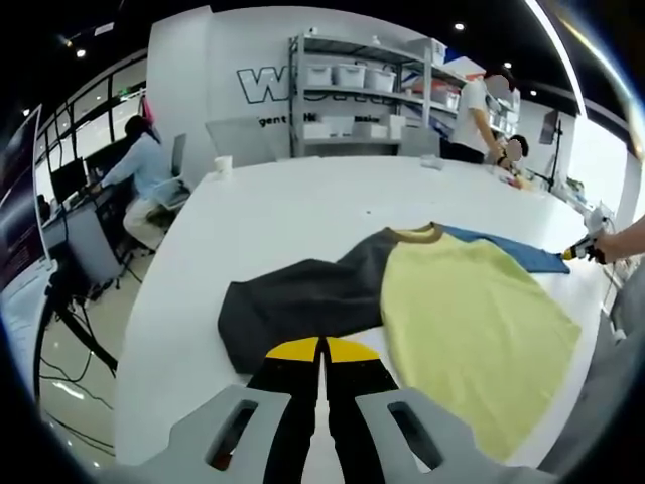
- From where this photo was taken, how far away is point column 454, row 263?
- Roughly 325 mm from the viewpoint.
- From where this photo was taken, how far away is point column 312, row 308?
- Roughly 252 mm from the viewpoint.
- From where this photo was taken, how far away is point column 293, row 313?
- Roughly 247 mm from the viewpoint.
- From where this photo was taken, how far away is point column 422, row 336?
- Roughly 216 mm from the viewpoint.
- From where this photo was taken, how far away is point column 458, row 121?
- Roughly 1161 mm from the viewpoint.
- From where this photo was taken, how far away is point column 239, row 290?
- Roughly 266 mm from the viewpoint.
